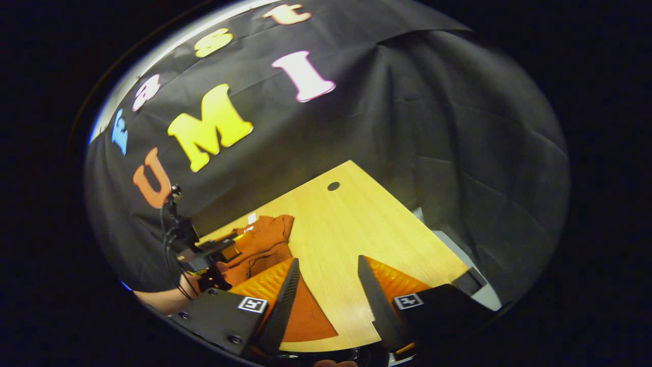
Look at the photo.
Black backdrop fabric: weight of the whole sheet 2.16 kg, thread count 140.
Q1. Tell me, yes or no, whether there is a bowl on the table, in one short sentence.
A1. No, there is no bowl on the table.

Q2. How far is the spot at (406, 115) from the point located at (265, 242), in mm? Leave out the unit.
A2. 930

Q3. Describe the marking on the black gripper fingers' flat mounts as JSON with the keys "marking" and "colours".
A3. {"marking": "square fiducial-style tags", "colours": ["black", "white"]}

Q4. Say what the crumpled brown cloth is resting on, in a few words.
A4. On the wooden table.

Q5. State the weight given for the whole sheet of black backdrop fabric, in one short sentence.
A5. The whole sheet of black backdrop fabric weighs 2.16 kg.

Q6. Find the depth of the point located at (265, 242). In mm, please. Leave out the unit.
A6. 509

Q7. Tell me how far it is between the spot at (401, 124) and the spot at (444, 191). In mm, please. Leave out the unit.
A7. 492

